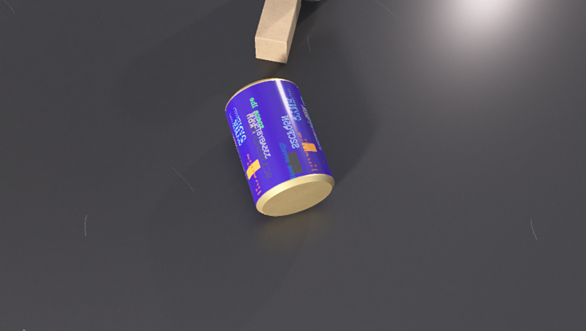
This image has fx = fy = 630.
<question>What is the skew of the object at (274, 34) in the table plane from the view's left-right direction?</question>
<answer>78 deg.</answer>
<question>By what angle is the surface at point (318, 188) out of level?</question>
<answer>90 deg.</answer>
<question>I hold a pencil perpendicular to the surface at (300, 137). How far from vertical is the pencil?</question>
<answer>27 deg.</answer>
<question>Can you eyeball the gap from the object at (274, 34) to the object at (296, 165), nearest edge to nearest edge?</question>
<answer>6 cm.</answer>
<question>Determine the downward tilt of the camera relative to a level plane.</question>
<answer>65 deg.</answer>
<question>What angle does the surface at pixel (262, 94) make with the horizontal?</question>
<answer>4 deg.</answer>
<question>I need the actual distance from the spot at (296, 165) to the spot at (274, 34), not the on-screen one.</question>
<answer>17 cm.</answer>
